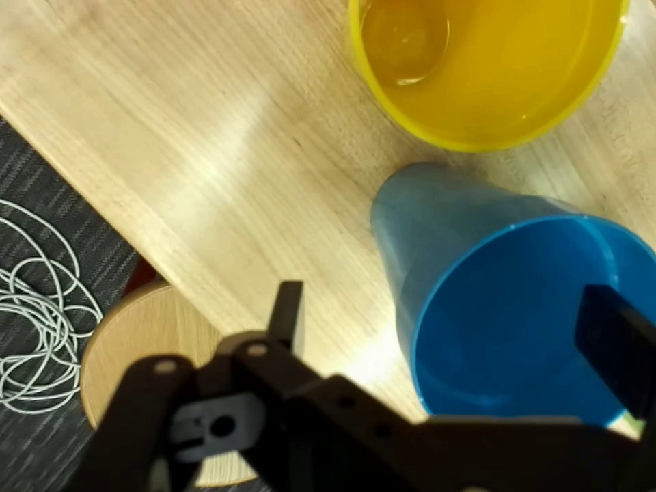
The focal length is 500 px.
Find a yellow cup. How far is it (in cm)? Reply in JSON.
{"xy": [482, 69], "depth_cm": 22.3}
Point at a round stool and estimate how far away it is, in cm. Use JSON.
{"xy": [154, 325], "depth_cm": 64.4}
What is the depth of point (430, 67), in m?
0.271
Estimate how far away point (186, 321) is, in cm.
64.8
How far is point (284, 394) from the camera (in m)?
0.095
